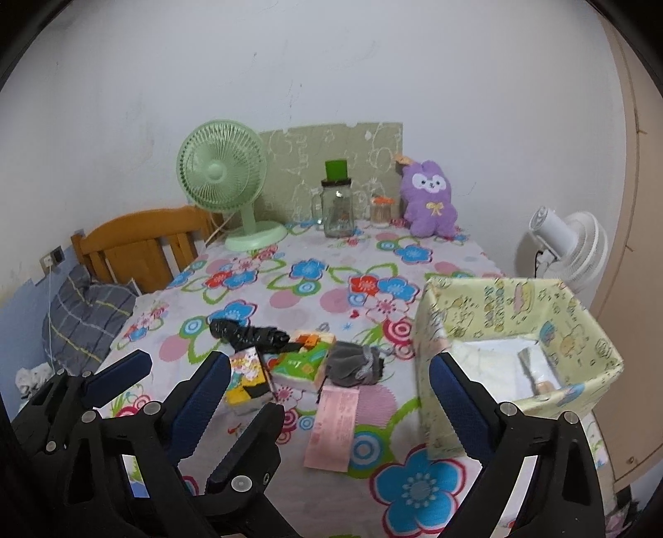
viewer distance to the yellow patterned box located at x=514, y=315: 25 cm.
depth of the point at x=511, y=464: 4 cm.
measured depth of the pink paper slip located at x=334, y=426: 21 cm.
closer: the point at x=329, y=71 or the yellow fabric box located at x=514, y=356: The yellow fabric box located at x=514, y=356.
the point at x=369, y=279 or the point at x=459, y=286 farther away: The point at x=369, y=279.
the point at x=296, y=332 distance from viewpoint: 31 cm.
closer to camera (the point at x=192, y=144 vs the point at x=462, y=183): The point at x=192, y=144.
